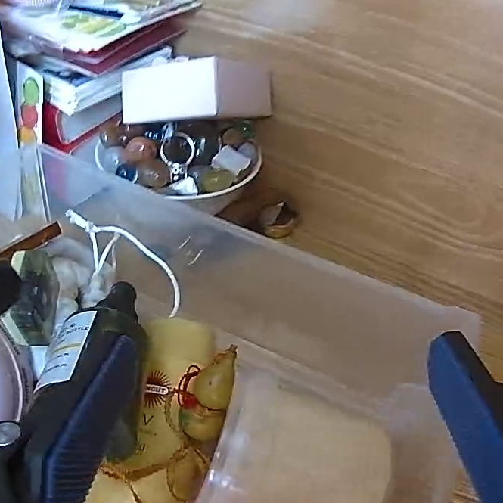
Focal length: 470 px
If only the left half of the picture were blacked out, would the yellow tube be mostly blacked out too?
yes
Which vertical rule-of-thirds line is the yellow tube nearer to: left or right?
left
